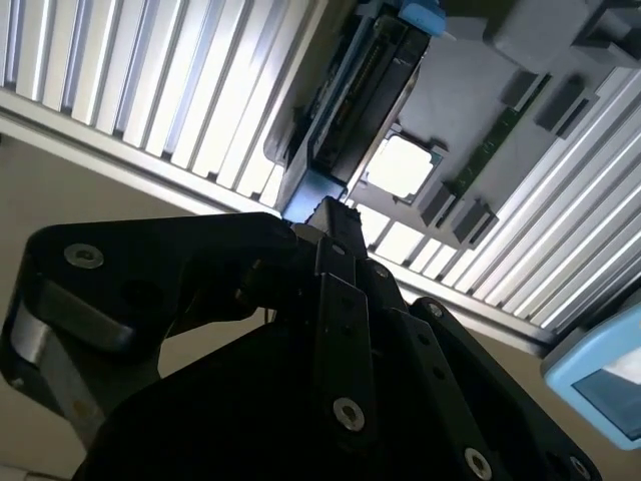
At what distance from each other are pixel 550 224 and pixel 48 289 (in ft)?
1.31

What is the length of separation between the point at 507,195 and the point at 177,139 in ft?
0.94

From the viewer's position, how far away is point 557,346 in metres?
0.43

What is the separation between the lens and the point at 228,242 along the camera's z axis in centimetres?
9.9

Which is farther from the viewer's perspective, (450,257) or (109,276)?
(450,257)

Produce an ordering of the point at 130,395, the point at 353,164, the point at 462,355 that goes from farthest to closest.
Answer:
the point at 353,164 → the point at 462,355 → the point at 130,395

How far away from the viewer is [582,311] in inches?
16.63

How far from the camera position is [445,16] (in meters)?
0.13

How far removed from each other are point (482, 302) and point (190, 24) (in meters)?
0.37

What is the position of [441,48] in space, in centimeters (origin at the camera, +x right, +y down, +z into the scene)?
(8.8, -13.7, 28.3)

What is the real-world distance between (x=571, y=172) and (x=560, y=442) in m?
0.32

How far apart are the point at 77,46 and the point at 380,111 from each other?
26.4 cm

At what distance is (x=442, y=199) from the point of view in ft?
1.08

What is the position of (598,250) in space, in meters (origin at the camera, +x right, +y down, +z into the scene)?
(0.271, 0.011, 0.380)

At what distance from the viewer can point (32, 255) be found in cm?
7.0

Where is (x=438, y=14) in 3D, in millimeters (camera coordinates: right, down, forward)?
(40, -76, 132)

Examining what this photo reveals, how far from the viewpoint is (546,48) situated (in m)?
0.16

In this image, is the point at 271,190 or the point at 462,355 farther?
the point at 271,190

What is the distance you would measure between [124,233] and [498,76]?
295mm

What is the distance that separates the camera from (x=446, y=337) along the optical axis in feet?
0.36

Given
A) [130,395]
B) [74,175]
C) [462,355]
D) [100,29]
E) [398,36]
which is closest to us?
[130,395]

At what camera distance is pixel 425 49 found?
14.9cm

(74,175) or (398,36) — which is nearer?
(398,36)
